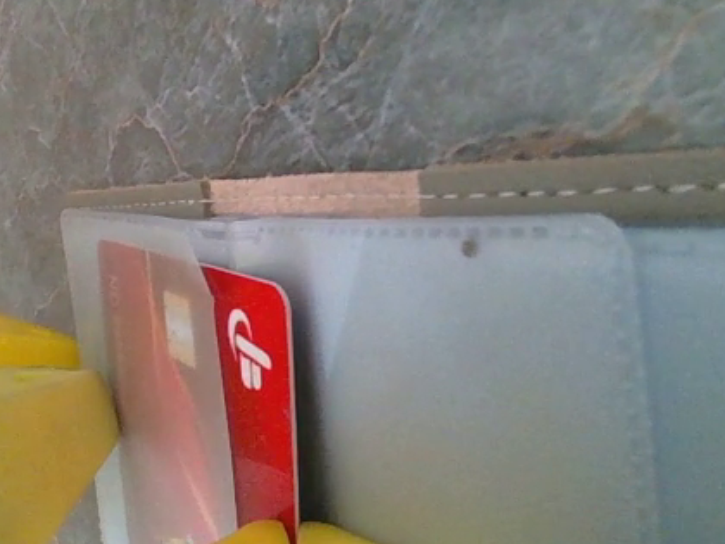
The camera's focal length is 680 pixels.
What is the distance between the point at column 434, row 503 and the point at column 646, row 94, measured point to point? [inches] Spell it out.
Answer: two inches
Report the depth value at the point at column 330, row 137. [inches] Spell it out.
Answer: three inches
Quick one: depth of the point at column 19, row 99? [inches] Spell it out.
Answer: six inches
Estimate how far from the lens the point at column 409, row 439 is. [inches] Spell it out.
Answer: three inches
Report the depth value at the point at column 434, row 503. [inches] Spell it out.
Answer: three inches
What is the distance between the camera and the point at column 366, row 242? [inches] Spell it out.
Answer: three inches
